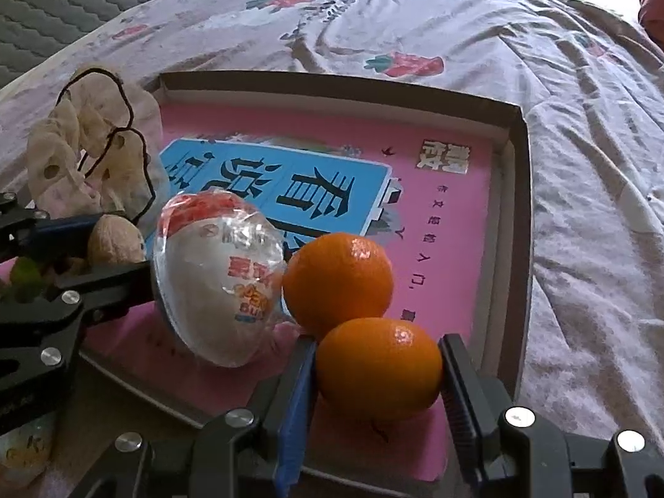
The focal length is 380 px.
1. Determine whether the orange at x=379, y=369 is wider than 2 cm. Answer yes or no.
yes
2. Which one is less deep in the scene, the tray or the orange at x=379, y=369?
the orange
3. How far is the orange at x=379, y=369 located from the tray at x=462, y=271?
8.3 cm
